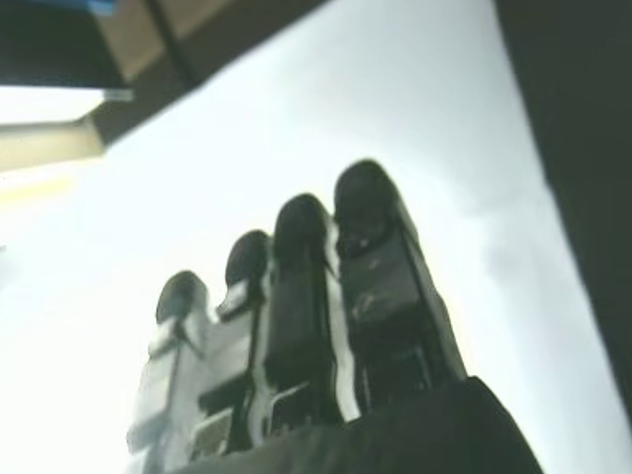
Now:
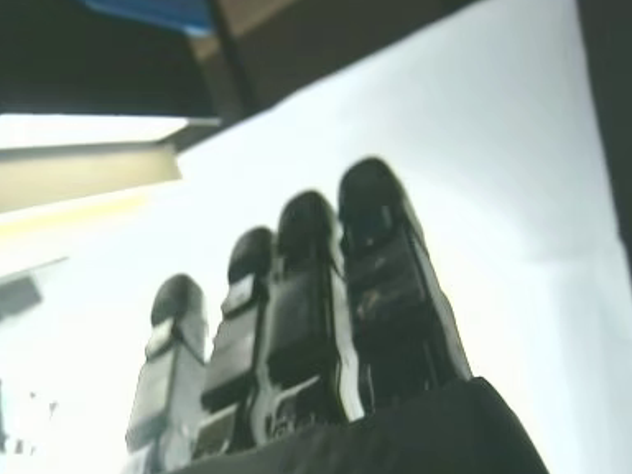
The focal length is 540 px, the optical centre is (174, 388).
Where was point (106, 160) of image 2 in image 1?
[18, 139]
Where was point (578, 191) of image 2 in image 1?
[503, 142]
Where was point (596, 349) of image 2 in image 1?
[536, 297]
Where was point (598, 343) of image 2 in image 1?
[537, 290]
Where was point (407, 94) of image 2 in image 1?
[330, 61]
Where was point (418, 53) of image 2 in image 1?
[337, 19]
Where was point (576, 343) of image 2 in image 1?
[517, 292]
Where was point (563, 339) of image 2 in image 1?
[504, 290]
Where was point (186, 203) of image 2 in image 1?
[129, 188]
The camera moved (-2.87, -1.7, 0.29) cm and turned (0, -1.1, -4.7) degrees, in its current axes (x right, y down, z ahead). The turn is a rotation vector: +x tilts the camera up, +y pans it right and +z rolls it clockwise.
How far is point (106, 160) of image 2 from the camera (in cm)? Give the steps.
Same point in image 1: (18, 139)
Lens distortion: small
With the camera's turn undone = (18, 139) rotated by (0, 1.1, 4.7) degrees = (50, 129)
Shift in x = 50 - 106 = -56 px
Pixels from centre = 50 - 174 = -124 px
Depth = (focal length × move right - pixels from centre × move ahead) / shift = (540 × (-2.87) - (-124) × 0.29) / (-56) = (-1549.8 - (-35.96)) / (-56) = -1513.84 / (-56) = 27.0 cm
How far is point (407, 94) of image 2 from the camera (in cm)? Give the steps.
Same point in image 1: (330, 61)
Lens distortion: small
With the camera's turn undone = (330, 61) rotated by (0, 1.1, 4.7) degrees = (368, 73)
Shift in x = 368 - 407 = -39 px
Pixels from centre = 368 - 174 = 194 px
Depth = (focal length × move right - pixels from centre × move ahead) / shift = (540 × (-2.87) - 194 × 0.29) / (-39) = (-1549.8 - 56.26) / (-39) = -1606.06 / (-39) = 41.2 cm
